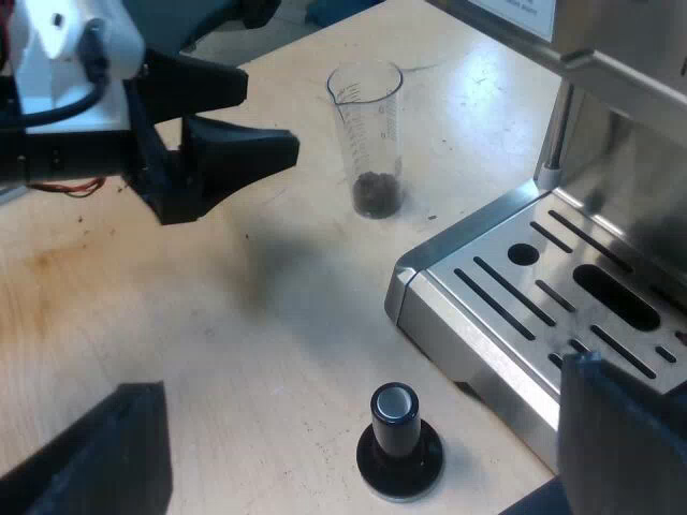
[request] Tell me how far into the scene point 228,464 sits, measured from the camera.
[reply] 0.396 metres
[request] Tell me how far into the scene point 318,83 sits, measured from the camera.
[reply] 0.650 metres
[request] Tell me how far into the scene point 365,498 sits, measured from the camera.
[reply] 0.374 metres
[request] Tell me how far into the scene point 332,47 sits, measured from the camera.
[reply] 0.689 metres
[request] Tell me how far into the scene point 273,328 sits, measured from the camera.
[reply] 0.459 metres
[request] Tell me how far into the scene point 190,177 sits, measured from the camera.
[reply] 0.341 metres
